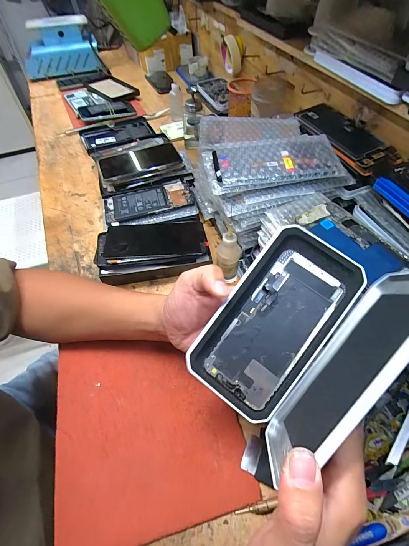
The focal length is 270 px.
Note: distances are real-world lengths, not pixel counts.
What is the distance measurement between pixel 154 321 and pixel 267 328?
0.131 meters

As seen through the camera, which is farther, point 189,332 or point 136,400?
point 136,400

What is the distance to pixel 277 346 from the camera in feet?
0.844

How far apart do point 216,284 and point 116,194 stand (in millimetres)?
350

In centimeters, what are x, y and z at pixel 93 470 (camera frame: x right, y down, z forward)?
(-11.6, 20.8, 28.8)

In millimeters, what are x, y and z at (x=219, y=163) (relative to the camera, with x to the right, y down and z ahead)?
(21, -153, 385)

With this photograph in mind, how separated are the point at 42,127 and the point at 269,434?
83.9 centimetres

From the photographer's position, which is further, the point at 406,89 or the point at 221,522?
the point at 406,89

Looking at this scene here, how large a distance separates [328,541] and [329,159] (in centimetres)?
39.5

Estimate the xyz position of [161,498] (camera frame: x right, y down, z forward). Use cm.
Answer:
(-4.4, 22.8, 27.7)

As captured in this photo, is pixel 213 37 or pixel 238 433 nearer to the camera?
pixel 238 433

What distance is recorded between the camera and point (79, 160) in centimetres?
62.9

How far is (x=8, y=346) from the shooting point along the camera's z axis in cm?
107.0

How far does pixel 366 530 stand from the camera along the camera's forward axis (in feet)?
0.821

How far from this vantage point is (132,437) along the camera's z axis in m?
0.310

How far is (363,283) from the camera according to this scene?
25.3cm

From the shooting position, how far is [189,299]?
11.17 inches

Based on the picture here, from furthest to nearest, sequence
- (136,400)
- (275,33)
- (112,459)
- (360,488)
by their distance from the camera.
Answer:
(275,33)
(136,400)
(112,459)
(360,488)

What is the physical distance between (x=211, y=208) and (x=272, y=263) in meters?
0.258

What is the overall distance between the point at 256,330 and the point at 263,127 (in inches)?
14.66

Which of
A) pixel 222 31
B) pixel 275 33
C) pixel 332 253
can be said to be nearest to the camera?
pixel 332 253

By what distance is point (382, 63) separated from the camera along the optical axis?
1.093 ft

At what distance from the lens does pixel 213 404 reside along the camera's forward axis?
328 millimetres
